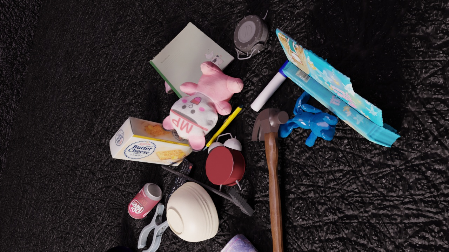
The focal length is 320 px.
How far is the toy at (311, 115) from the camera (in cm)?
62.3
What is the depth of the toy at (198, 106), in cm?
80.7
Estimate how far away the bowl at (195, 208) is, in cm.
78.7
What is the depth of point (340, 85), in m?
0.525
